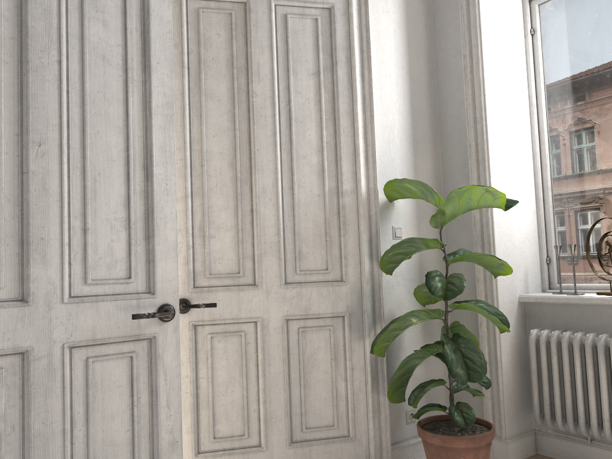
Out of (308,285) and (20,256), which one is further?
(308,285)

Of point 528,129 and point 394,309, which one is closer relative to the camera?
point 394,309

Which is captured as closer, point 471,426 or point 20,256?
point 20,256

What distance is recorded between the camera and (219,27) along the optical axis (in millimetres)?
2936

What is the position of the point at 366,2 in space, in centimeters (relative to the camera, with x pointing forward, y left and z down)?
(311, -36, -136)

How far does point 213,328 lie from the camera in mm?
2810

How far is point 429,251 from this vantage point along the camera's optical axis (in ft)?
10.9

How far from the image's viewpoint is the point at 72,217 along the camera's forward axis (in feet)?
7.04

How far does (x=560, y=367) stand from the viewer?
293 cm

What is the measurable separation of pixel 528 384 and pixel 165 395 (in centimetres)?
216

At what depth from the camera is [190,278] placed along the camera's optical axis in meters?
2.78

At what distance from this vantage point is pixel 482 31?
3197 mm

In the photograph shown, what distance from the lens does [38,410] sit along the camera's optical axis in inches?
79.0

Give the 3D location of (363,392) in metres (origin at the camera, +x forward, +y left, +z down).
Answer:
(2.94, -0.32, 0.88)

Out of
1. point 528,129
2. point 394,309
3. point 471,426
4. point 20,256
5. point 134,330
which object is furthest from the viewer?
point 528,129

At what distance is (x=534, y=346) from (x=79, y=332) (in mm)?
2387

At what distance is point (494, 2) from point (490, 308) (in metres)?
1.92

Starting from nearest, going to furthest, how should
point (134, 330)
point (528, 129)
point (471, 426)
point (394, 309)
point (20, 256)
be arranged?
point (20, 256) → point (134, 330) → point (471, 426) → point (394, 309) → point (528, 129)

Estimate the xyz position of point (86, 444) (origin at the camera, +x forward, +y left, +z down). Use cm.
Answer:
(212, 87, 84)

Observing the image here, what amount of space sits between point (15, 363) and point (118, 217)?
68 cm

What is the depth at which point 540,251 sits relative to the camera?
3.37 metres

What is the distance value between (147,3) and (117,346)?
1.52 meters

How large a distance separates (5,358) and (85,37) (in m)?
1.33
